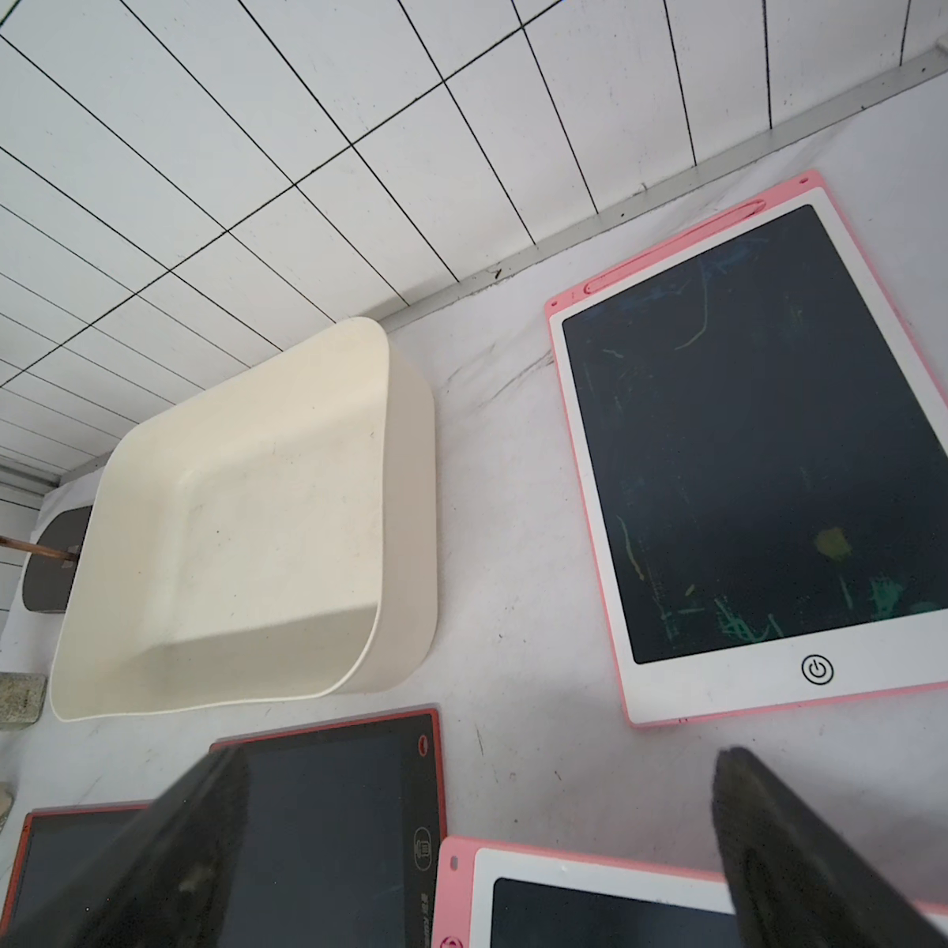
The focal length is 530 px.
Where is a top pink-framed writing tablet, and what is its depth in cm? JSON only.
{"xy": [812, 554], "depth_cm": 26.9}
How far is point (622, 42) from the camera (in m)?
0.329
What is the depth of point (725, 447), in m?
0.307
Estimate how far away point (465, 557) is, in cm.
37.3
